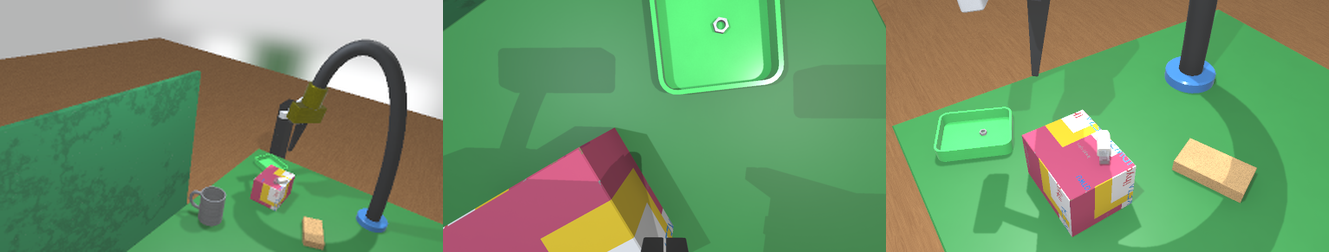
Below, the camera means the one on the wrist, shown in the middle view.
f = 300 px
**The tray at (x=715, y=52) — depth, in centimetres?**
Roughly 21.4 centimetres

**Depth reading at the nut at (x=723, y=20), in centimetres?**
Roughly 20.7 centimetres

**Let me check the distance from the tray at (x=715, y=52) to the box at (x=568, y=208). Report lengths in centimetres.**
Roughly 14.1 centimetres

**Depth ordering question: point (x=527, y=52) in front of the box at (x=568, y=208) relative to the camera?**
No

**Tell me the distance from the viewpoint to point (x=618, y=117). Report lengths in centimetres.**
Roughly 22.9 centimetres

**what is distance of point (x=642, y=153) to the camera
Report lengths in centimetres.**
Roughly 23.1 centimetres

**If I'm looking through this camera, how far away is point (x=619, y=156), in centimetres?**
Roughly 20.5 centimetres

